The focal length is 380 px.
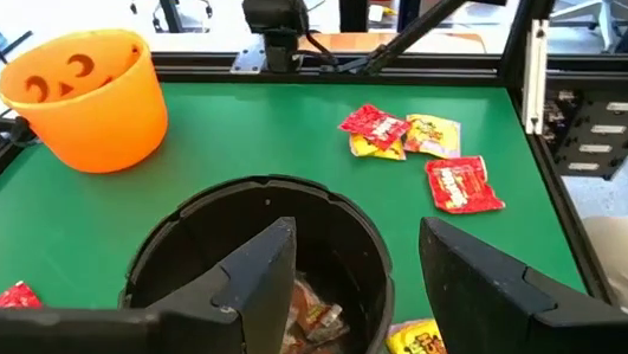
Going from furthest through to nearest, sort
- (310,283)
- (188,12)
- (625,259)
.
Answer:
1. (188,12)
2. (625,259)
3. (310,283)

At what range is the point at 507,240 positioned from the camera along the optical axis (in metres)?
0.408

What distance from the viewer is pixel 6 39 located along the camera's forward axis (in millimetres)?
2590

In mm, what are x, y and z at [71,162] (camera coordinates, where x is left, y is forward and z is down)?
(308, 479, -18)

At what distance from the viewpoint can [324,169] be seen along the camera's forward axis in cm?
49.1

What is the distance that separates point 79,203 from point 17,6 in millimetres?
3532

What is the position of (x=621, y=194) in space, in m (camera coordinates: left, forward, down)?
(-1.175, 1.463, 0.067)

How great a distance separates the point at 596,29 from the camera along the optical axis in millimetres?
2283

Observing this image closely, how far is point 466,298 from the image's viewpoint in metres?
0.075

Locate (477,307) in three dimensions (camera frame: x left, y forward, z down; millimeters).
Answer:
(-30, 71, 24)

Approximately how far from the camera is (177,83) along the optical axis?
2.109 ft

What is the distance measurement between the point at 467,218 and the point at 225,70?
44.5 cm

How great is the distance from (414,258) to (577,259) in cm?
16.5

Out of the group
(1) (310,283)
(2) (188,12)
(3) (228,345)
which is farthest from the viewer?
(2) (188,12)

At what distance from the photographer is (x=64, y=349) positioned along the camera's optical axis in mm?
37

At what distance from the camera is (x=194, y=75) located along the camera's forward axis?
2.094 ft

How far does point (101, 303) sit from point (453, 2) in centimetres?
55.4

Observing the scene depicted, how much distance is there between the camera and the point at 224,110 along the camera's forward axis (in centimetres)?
58.5

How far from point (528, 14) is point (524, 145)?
0.176m

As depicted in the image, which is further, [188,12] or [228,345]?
[188,12]

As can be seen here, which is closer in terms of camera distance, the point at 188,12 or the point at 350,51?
the point at 350,51

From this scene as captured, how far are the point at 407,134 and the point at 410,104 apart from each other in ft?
0.264

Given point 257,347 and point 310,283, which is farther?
point 310,283
